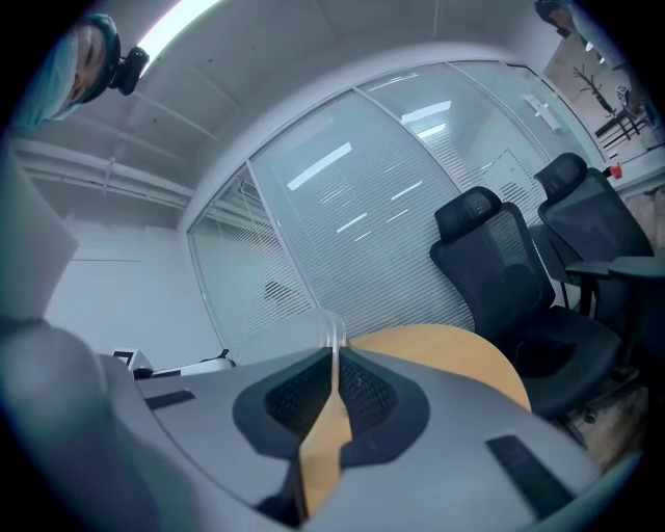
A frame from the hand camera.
Comparing the surface at column 441, row 314 and the surface at column 200, row 259, the more distant object is the surface at column 200, row 259.
Looking at the surface at column 462, row 276 and the surface at column 421, row 239, the camera sits closer to the surface at column 462, row 276.
Along the camera's viewing axis, the surface at column 340, row 248 is 36.6 in out.
Between the surface at column 200, row 259 and the surface at column 421, row 239, the distance is 78.7 in.
